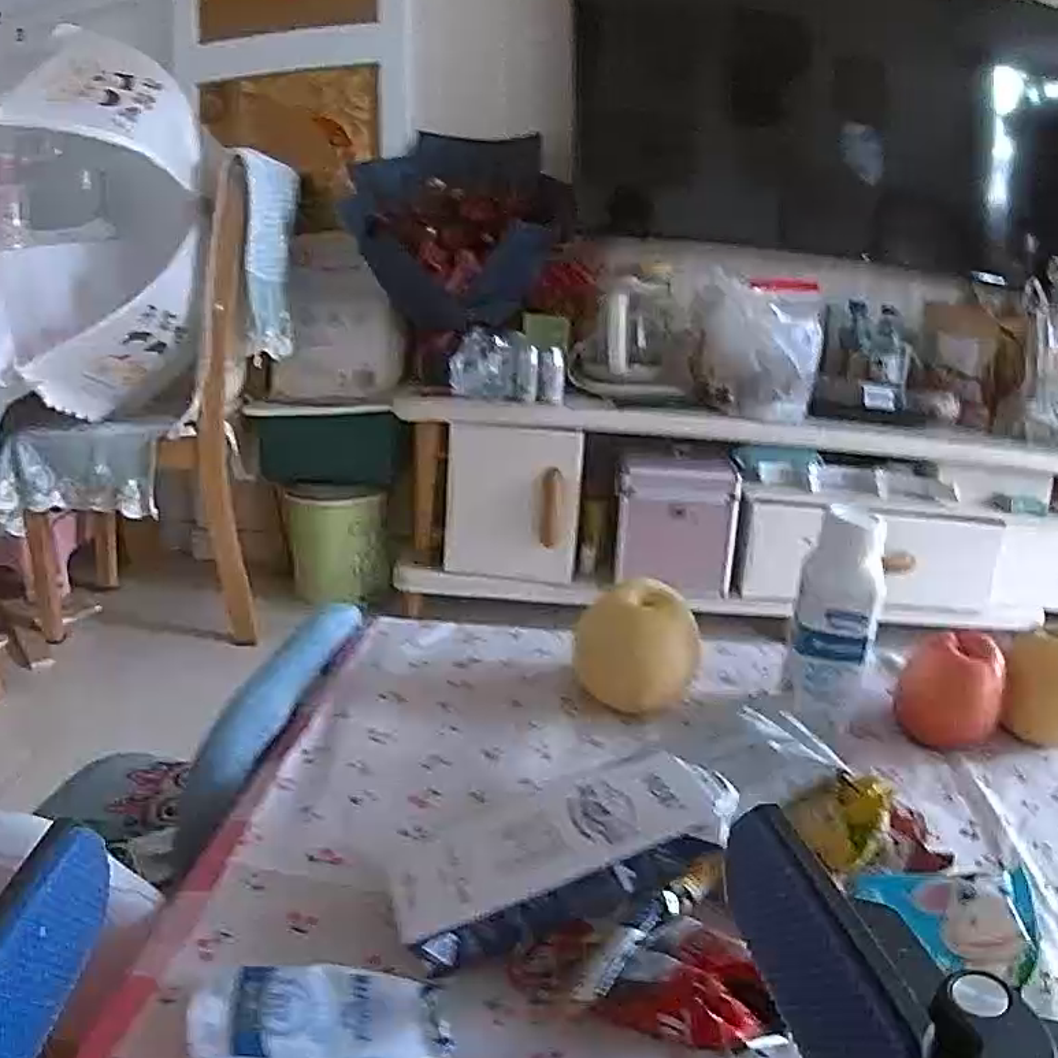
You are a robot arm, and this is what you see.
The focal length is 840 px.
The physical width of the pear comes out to 8.0 cm.
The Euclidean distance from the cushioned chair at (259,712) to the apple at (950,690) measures 41.5 cm.
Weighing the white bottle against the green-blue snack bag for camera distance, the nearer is the green-blue snack bag.
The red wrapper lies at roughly 27.6 cm from the camera.
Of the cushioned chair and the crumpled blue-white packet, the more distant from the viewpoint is the cushioned chair.
